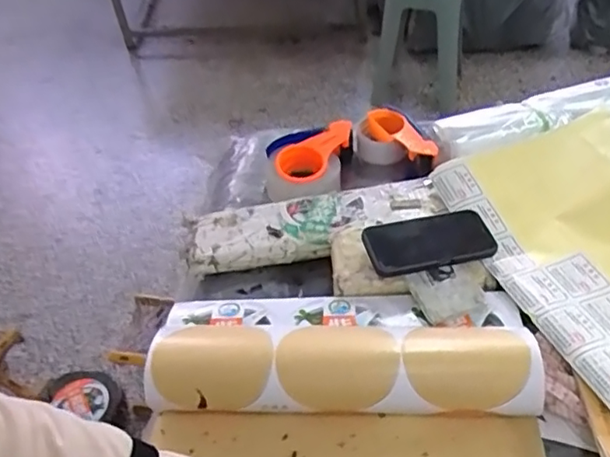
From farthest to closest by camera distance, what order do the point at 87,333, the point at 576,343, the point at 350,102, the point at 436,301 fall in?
the point at 350,102, the point at 87,333, the point at 436,301, the point at 576,343

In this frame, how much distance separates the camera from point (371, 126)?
984mm

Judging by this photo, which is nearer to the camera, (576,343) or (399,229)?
(576,343)

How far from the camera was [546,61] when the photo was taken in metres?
2.48

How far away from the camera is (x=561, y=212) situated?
2.551ft

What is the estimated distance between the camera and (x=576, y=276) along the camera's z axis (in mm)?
712

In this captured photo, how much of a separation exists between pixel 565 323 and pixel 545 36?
226.4cm

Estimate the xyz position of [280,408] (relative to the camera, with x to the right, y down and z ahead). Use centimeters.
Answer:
(-2.7, 19.9, 65.8)

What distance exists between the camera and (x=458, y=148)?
90.4cm

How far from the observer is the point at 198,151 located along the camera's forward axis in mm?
2208

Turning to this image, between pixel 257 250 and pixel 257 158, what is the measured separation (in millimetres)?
273

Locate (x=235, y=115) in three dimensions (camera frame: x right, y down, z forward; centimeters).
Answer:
(-28.0, -45.6, 240.7)

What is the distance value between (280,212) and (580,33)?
216.6 centimetres

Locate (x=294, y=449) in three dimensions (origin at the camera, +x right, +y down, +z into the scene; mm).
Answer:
(-11, 240, 643)

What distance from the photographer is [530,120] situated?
3.025ft

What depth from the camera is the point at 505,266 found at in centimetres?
75.3

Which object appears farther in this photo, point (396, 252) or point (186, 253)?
point (186, 253)

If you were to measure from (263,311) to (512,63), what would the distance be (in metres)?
2.13

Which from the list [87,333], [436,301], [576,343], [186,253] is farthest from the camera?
[87,333]

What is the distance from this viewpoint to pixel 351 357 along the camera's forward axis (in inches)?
25.69

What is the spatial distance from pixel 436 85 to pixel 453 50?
0.16 meters

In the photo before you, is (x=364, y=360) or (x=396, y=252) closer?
(x=364, y=360)

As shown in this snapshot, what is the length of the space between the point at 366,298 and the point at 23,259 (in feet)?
4.90
